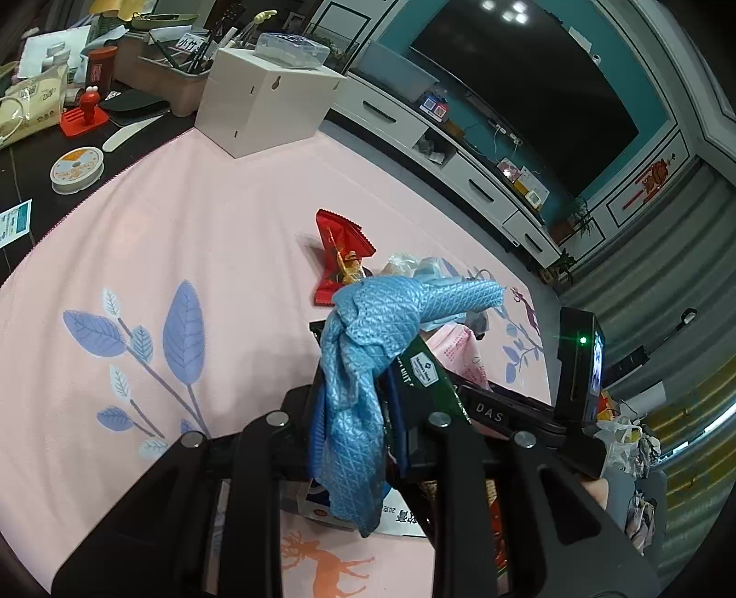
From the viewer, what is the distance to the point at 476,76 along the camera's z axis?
133.2cm

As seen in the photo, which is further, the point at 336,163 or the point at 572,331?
the point at 336,163

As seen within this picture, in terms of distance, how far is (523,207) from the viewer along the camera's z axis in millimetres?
1692

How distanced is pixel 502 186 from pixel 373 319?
6.424ft

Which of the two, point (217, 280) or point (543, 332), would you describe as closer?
point (217, 280)

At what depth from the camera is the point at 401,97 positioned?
142.5cm

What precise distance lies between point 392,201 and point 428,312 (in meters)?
0.356

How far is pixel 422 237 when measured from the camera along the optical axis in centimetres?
41.5

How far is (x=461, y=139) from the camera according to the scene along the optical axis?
5.124 feet

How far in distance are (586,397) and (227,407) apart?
0.767ft

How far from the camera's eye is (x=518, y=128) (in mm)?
1506

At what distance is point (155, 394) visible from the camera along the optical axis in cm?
13.8

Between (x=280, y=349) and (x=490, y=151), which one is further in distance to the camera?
(x=490, y=151)

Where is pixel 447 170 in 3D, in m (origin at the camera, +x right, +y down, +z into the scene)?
(0.590, -0.820, 1.658)

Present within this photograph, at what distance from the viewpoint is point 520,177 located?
1.765m

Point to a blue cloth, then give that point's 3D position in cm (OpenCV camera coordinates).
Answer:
(363, 368), at (0.2, 2.4, 9.4)

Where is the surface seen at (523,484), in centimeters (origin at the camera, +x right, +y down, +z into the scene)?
(4.0, 4.5, 4.8)

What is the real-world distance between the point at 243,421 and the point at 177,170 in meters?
0.258
